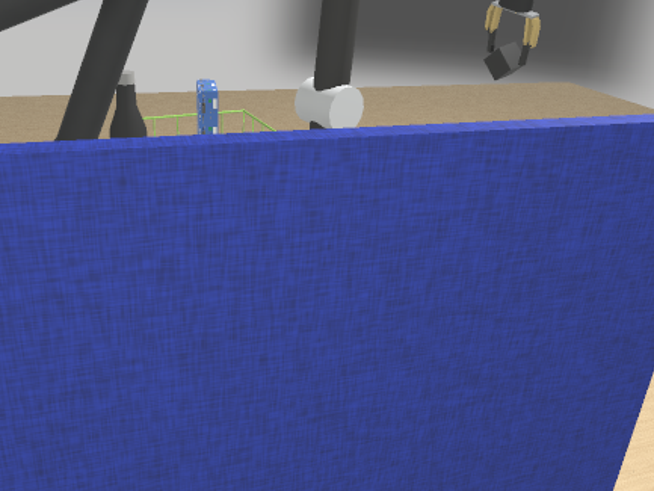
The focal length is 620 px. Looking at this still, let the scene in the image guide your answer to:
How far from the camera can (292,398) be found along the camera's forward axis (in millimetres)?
467

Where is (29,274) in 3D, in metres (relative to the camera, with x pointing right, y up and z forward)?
(-0.173, -0.017, 0.354)

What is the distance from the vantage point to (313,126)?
104.1 cm

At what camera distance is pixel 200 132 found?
1113 millimetres

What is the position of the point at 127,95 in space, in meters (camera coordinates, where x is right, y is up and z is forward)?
(-0.316, 0.237, 0.959)

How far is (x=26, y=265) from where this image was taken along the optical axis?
351mm

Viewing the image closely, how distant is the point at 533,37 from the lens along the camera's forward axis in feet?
4.17

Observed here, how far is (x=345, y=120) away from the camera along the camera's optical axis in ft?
3.35

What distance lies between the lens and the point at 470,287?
0.48 m

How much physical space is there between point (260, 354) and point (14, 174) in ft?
0.66

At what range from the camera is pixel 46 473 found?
421 millimetres

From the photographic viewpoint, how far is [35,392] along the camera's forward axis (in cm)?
39.1

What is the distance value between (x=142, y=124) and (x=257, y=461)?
2.193 feet

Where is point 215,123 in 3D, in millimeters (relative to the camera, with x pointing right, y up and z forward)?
(-203, 222, 1111)
